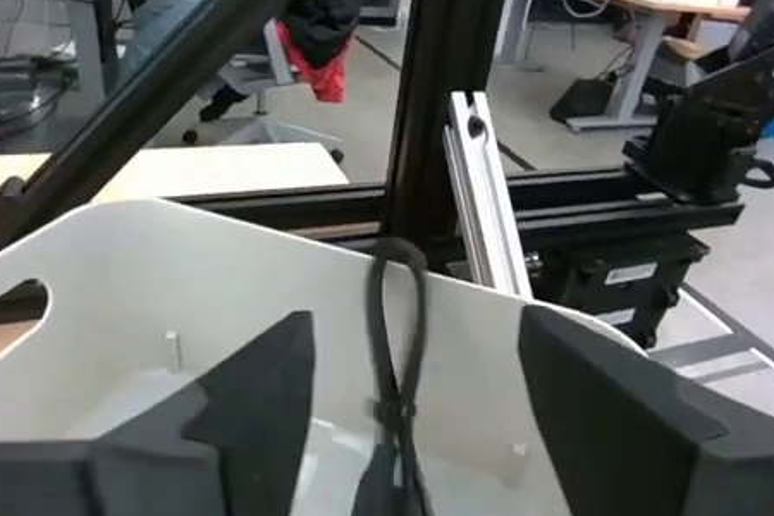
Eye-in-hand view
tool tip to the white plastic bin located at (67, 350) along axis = 0.073 m
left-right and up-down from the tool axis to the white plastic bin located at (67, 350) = 0.115 m left; 0.049 m down
